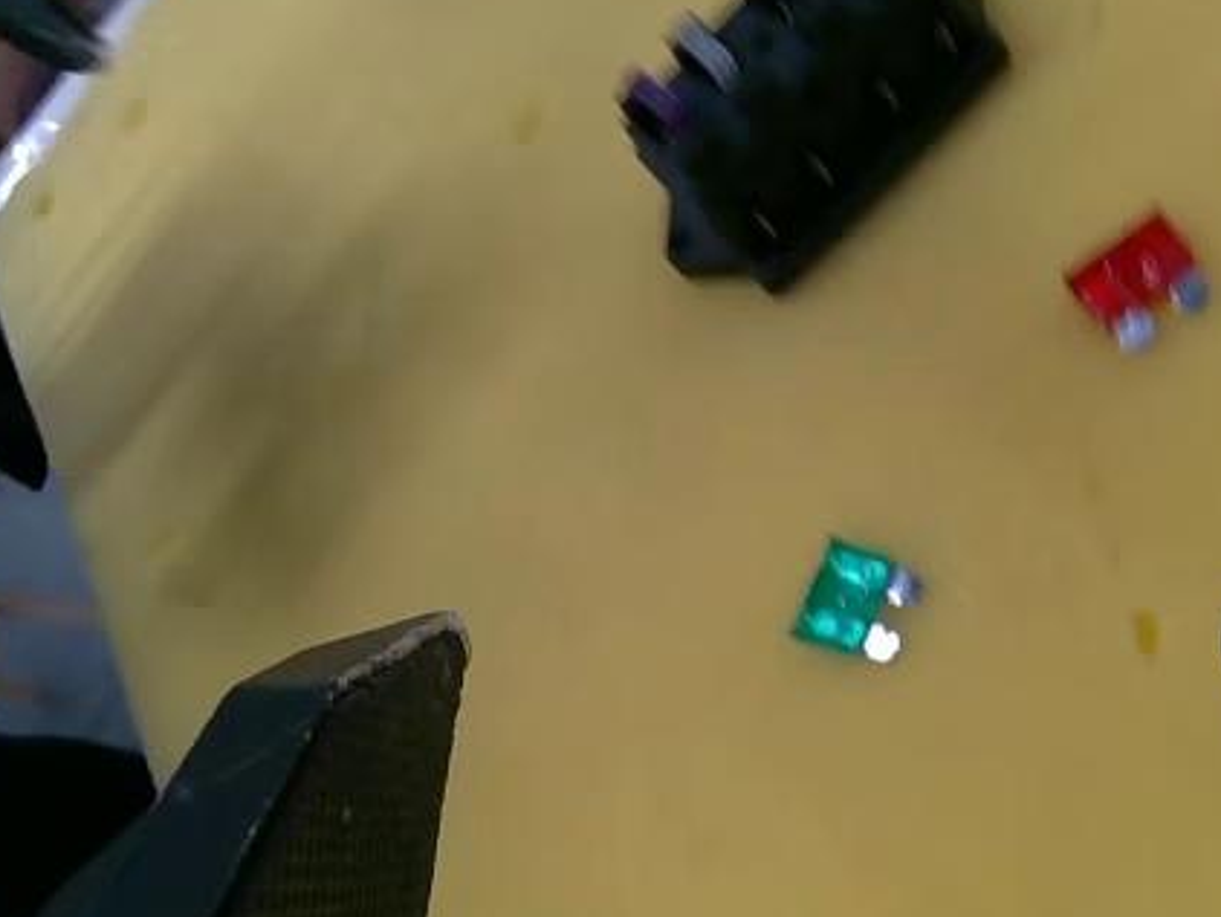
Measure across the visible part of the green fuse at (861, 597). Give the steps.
True size ≈ 1.8 cm
Edges: (840, 650), (880, 553)
Size in the image = √((880 − 840)² + (650 − 553)²) = 105 px
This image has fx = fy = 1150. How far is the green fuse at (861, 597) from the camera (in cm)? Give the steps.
Depth = focal length × true size ÷ size in the image = 1150 × 1.8 ÷ 105 = 19.7 cm
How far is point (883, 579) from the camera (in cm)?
19.5
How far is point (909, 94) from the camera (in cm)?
22.3
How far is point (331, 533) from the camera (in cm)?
28.9
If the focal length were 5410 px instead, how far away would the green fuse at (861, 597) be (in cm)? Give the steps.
Depth = focal length × true size ÷ size in the image = 5410 × 1.8 ÷ 105 = 92.7 cm
